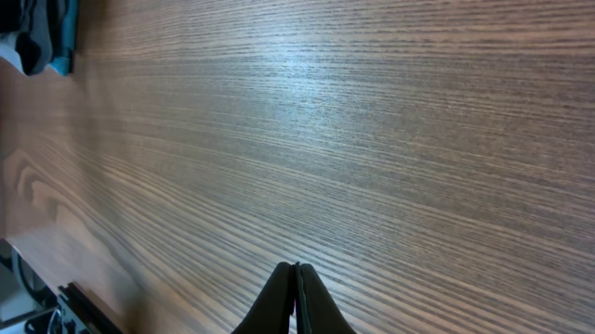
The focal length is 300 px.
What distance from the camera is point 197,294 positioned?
29.3 centimetres

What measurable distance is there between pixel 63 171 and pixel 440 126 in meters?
0.540

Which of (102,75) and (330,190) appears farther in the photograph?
(102,75)

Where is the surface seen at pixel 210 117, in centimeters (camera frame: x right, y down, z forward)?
(-7.4, -4.3, 26.6)

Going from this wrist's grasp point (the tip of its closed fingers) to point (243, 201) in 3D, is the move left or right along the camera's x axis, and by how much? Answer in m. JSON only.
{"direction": "left", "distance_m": 0.042}

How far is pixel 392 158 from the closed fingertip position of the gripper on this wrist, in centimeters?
10.8

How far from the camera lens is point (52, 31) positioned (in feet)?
1.256

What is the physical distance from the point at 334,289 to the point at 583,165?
0.493 ft

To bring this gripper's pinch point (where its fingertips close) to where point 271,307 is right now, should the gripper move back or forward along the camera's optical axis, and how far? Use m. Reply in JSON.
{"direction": "back", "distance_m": 0.032}

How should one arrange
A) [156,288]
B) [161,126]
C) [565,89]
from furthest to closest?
[156,288], [161,126], [565,89]

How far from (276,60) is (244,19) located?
0.161ft

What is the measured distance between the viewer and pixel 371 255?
7.43 inches

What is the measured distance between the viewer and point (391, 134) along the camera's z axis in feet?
0.581

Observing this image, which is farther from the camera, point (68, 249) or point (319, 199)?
point (68, 249)

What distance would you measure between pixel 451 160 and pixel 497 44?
61mm

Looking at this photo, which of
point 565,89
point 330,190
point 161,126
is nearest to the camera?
point 565,89

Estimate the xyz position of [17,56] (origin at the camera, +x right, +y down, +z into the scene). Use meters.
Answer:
(-0.337, -0.134, 0.364)

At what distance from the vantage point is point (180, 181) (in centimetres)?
29.6

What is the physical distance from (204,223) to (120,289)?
0.675 feet

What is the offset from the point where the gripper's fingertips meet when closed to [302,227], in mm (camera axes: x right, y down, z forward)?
(6, 10, 122)

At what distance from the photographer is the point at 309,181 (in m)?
0.212

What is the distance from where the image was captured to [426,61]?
16.4 cm

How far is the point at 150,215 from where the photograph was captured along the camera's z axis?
0.333 metres

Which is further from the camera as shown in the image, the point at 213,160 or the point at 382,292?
the point at 213,160

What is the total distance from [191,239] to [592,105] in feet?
0.980

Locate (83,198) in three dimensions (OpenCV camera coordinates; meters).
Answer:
(-0.307, 0.047, 0.433)

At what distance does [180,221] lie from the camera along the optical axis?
0.300m
